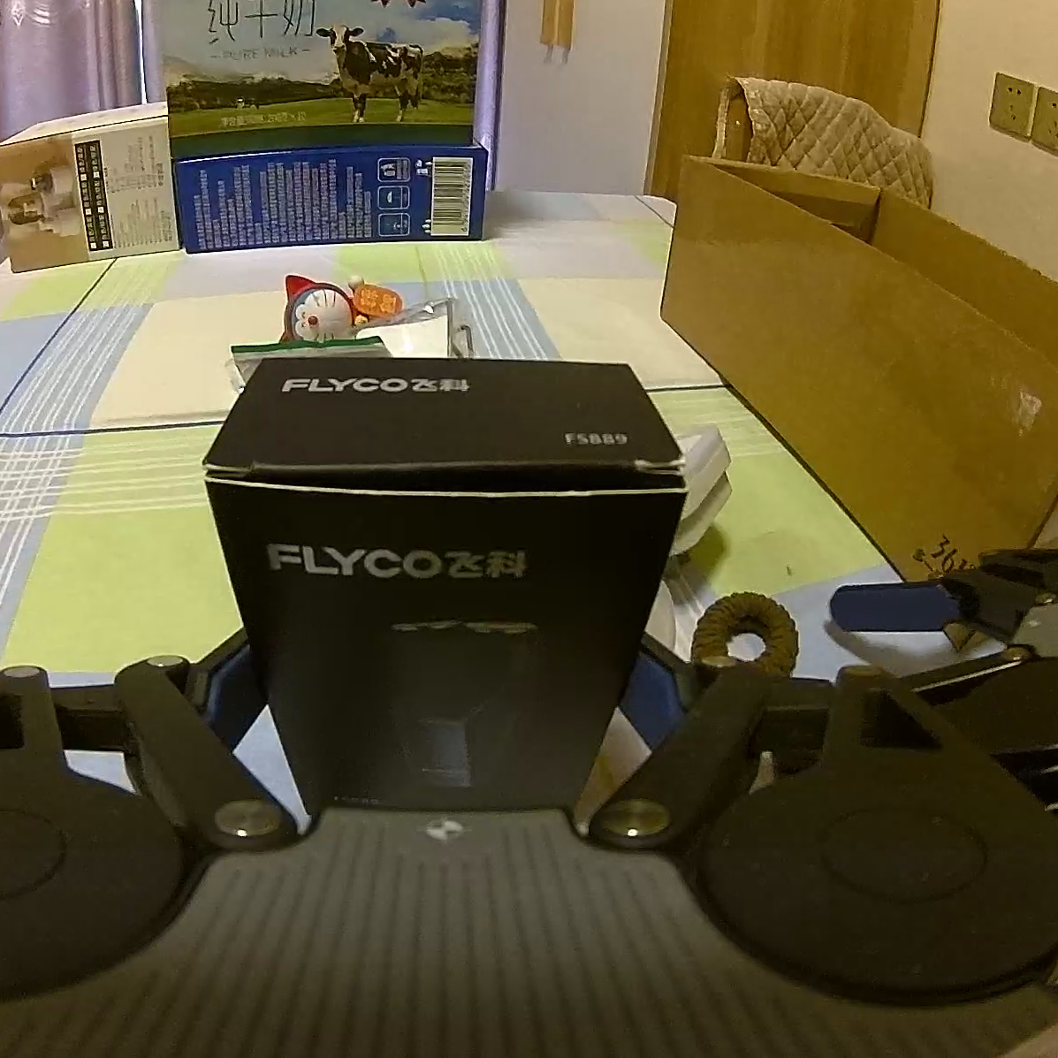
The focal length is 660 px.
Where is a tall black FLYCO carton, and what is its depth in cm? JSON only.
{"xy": [449, 541], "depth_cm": 9.6}
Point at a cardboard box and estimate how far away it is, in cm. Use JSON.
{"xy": [970, 409], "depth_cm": 21.0}
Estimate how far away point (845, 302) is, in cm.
28.0
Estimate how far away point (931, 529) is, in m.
0.241
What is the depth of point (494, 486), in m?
0.092
